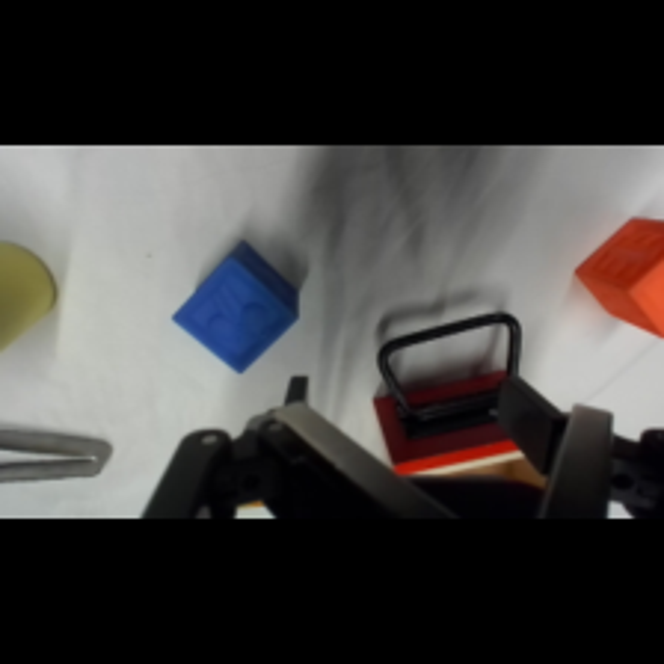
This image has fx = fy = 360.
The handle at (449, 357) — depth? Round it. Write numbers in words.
Thirty centimetres.

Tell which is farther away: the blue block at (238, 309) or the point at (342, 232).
The point at (342, 232).

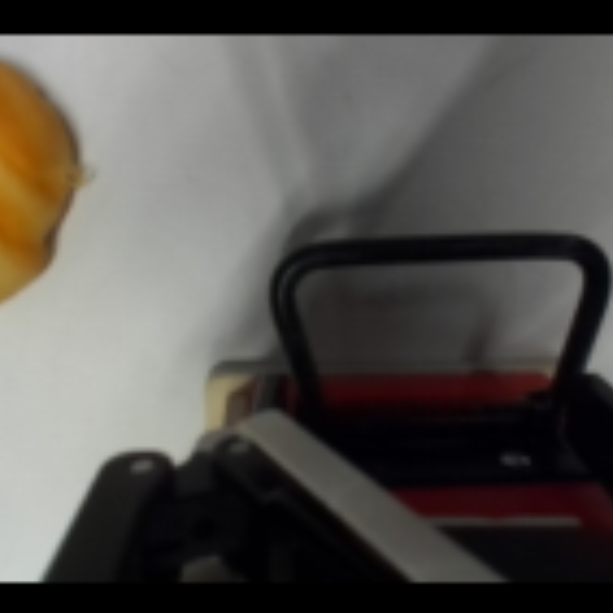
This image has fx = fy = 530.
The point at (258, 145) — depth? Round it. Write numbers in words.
Nineteen centimetres.

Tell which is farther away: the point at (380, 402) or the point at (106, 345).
The point at (106, 345).

